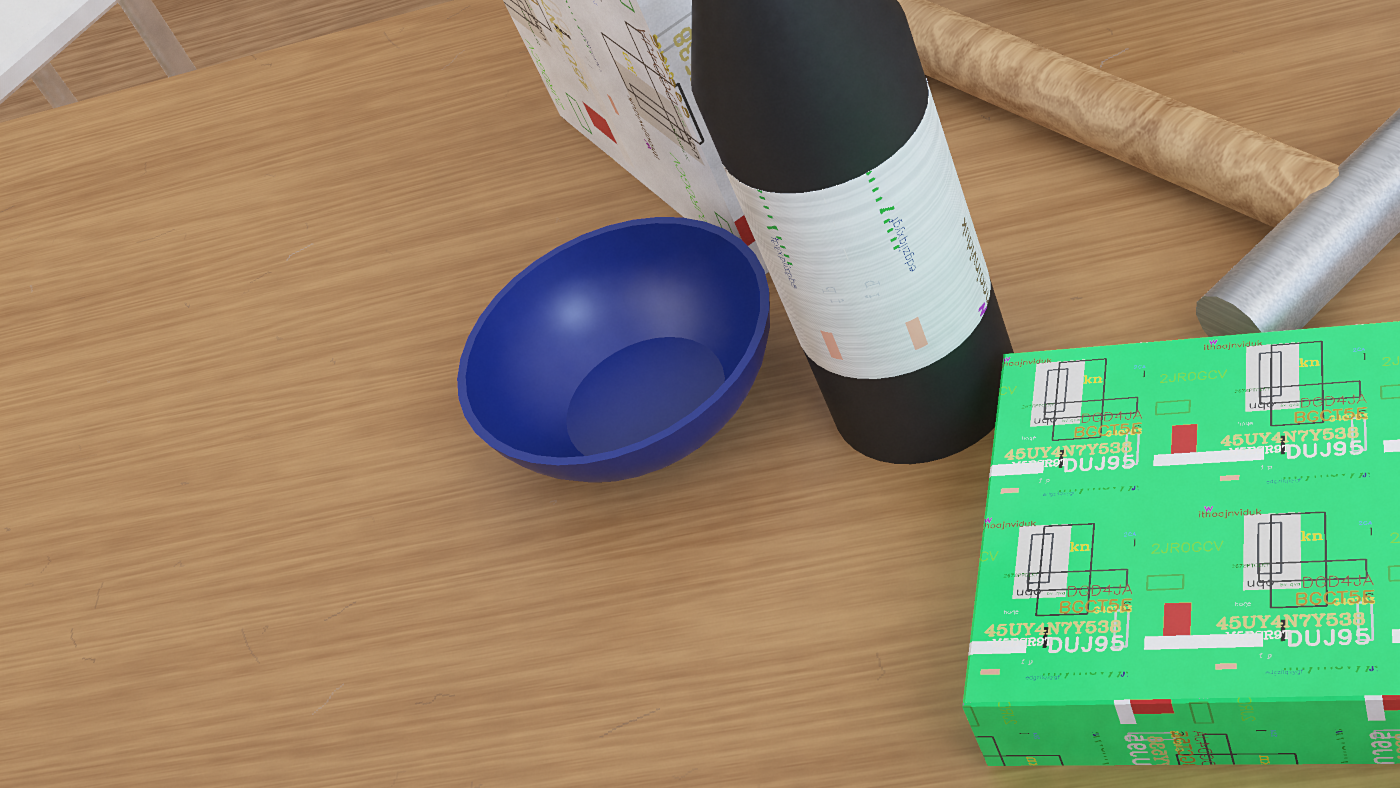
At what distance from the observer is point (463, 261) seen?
0.734 meters

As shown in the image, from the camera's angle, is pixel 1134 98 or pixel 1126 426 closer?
pixel 1126 426

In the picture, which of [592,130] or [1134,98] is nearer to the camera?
[1134,98]

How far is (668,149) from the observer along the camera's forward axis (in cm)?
66.5

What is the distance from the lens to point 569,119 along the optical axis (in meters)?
0.764

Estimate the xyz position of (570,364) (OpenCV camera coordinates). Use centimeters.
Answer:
(-4.4, -1.0, 66.3)

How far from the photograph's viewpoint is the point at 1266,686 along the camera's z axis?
47.0cm

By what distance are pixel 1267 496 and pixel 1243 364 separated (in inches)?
1.85

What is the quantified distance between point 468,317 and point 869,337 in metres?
0.206

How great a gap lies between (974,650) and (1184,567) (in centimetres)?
5.8

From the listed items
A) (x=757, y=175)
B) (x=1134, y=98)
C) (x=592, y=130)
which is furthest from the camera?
(x=592, y=130)

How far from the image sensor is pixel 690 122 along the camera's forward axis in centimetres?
62.1

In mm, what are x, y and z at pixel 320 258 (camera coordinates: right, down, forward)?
(-149, -53, 765)

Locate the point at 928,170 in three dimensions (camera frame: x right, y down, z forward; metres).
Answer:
(0.062, -0.060, 0.526)

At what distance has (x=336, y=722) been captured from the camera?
60.2 cm

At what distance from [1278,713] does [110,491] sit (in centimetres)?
43.1

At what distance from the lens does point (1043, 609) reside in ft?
1.660

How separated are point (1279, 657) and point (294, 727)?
30.1 centimetres

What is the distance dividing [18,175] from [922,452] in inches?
19.31

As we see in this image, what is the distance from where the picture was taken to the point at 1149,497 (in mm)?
518

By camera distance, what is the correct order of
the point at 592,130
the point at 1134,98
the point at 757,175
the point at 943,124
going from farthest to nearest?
the point at 592,130 > the point at 943,124 > the point at 1134,98 > the point at 757,175

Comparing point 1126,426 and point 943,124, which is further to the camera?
point 943,124

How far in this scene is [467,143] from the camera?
78.3 cm
